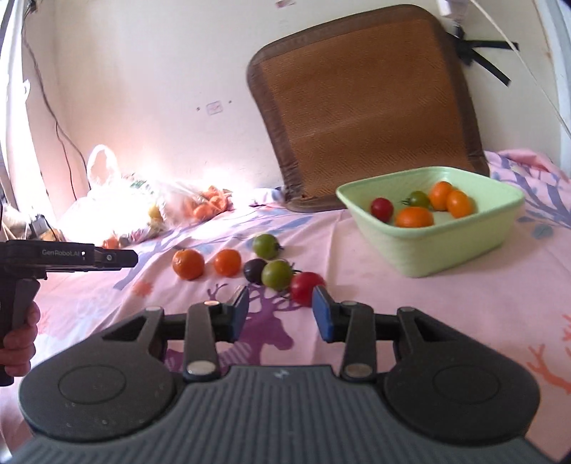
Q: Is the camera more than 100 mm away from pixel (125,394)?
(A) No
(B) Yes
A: (A) No
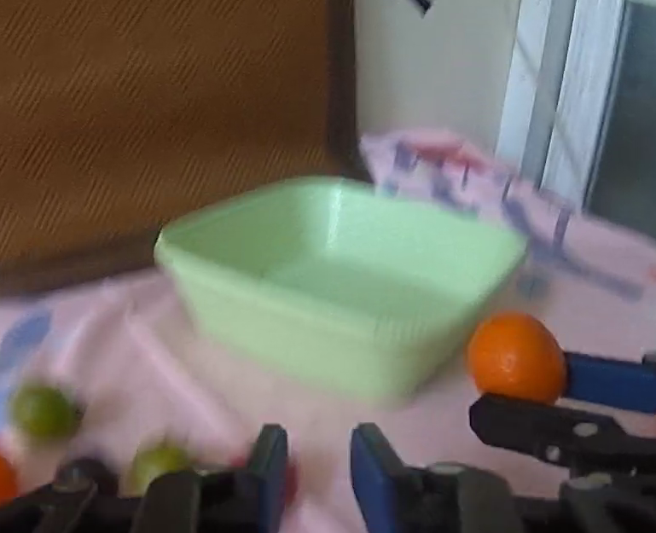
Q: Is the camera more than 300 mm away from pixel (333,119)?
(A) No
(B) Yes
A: (B) Yes
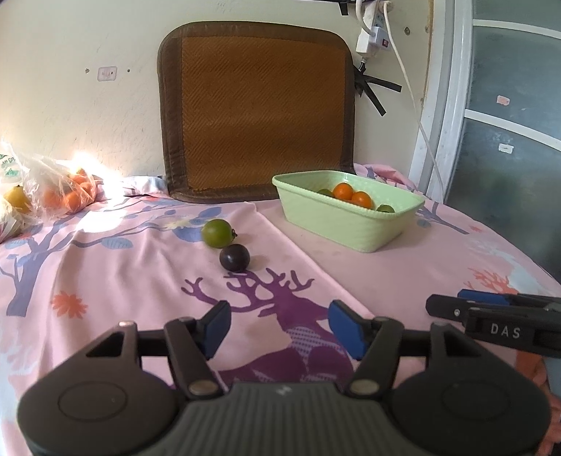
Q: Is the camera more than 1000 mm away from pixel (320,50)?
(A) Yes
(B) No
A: (B) No
